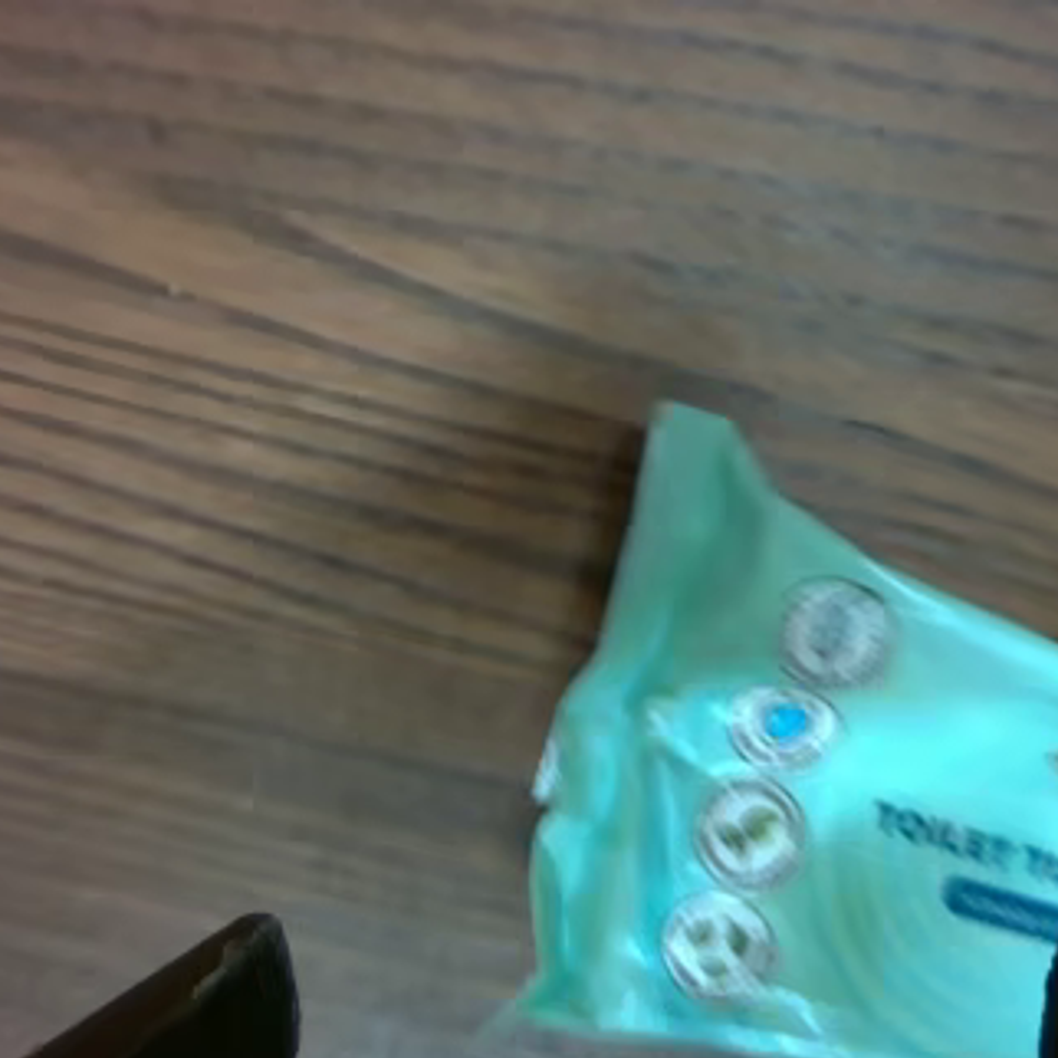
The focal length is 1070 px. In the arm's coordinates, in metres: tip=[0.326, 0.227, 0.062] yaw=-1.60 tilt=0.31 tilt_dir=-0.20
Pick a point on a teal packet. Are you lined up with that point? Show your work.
Teal packet: at (859, 786)
Going straight down, the gripper lands at: (645, 808)
Error right in the image ≈ 0.029 m
Error up in the image ≈ 0.002 m
Image right, in the arm's axes = (cos(yaw), sin(yaw)) = (cos(-1.60), sin(-1.60)) = (-0.029, -1.000)
Image up, in the arm's axes = (-sin(yaw), cos(yaw)) = (1.000, -0.029)
Move = error right · image right + error up · image up = 0.029 · (-0.029, -1.000) + 0.002 · (1.000, -0.029) = (0.001, -0.029) m
Target = tip + move = (0.326, 0.227) + (0.001, -0.029) = (0.327, 0.198) m
Distance to move = √(0.001² + (-0.029)²) = 0.029 m
Lined up (within 0.02 m)? 0.029 ≥ 0.02, so no
